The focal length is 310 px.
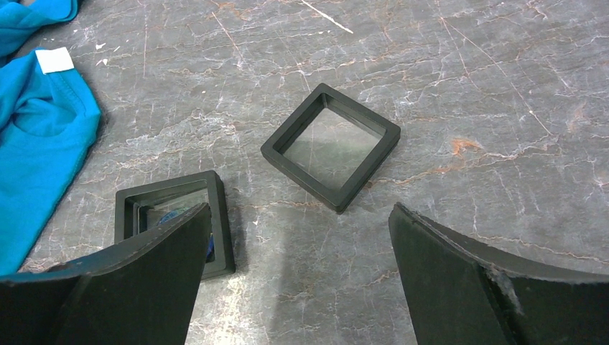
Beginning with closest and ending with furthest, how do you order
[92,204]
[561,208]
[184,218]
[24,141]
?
[184,218] → [561,208] → [92,204] → [24,141]

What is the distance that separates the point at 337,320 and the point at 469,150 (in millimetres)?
141

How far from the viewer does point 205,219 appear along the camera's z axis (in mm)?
139

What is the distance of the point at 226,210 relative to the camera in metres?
0.22

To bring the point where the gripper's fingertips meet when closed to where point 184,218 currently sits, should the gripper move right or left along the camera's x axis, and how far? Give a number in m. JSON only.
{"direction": "left", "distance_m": 0.044}

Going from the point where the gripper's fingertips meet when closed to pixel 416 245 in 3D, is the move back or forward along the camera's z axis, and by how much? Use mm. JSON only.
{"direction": "back", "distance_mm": 35}

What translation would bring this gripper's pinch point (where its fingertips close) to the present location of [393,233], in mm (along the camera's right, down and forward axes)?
(44, 11, -6)

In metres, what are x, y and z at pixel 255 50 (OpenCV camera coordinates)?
(-0.043, -0.110, 0.277)

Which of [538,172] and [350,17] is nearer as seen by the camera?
[538,172]

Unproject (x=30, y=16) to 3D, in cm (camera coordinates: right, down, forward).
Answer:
(-27.5, -15.8, 31.2)

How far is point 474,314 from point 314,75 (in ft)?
0.71

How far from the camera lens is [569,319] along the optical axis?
5.3 centimetres

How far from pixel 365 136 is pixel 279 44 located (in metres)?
0.12

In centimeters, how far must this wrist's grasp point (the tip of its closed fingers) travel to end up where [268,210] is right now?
7.1

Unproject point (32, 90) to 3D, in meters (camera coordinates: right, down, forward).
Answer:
(-0.249, -0.076, 0.284)

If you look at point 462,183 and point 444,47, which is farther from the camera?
point 444,47

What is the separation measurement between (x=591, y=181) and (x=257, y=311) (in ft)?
0.73

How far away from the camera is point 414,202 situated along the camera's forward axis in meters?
0.20

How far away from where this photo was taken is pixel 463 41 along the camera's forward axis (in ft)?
0.80

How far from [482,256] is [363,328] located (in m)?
0.12

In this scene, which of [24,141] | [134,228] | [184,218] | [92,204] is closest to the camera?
[184,218]

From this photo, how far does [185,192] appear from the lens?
22.3 cm

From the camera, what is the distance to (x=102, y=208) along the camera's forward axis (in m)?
0.24

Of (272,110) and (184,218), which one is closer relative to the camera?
(184,218)

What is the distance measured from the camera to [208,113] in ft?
0.84

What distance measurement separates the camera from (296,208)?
214mm

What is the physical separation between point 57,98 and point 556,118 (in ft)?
1.32
